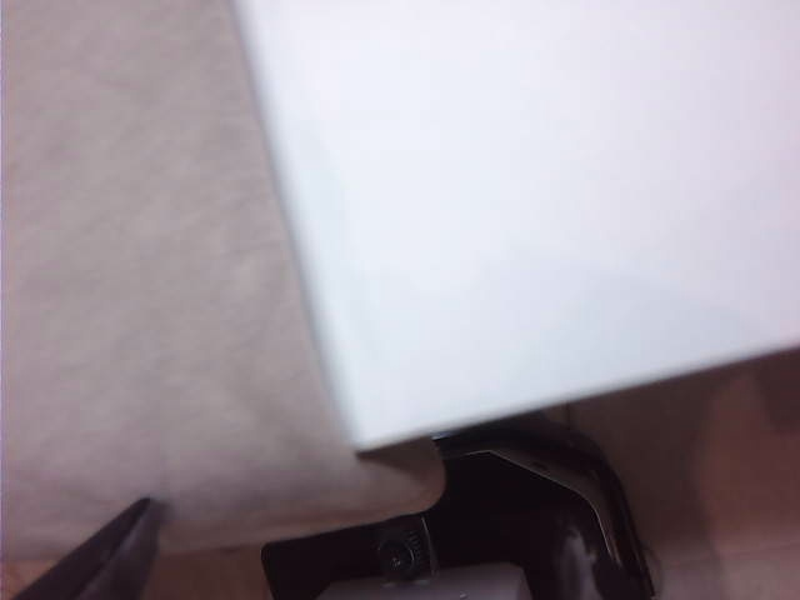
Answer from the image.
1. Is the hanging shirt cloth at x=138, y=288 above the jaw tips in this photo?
yes
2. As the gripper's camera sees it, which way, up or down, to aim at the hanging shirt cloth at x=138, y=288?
up
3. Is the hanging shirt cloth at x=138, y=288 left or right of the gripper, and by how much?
1.6 inches to the left
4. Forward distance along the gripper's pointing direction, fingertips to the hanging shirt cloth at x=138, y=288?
1.0 inches
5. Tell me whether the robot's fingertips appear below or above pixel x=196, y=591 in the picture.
above
